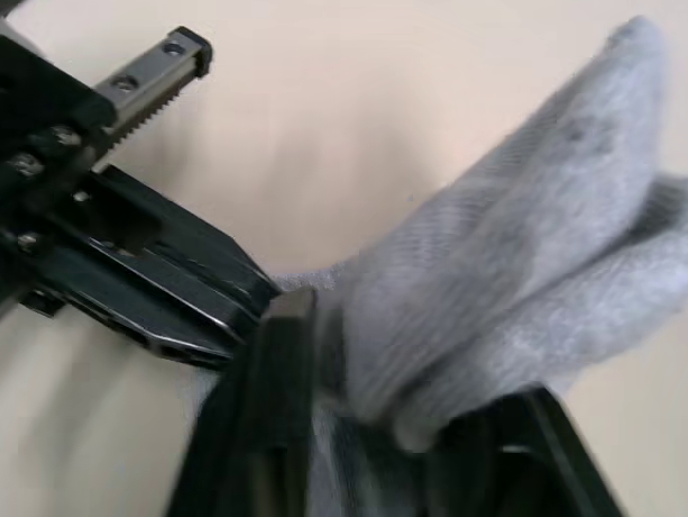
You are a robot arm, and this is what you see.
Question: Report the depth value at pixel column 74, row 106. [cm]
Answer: 10.4

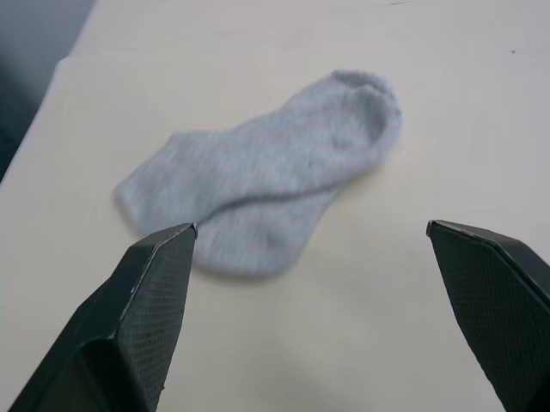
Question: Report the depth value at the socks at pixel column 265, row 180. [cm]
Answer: 20.3

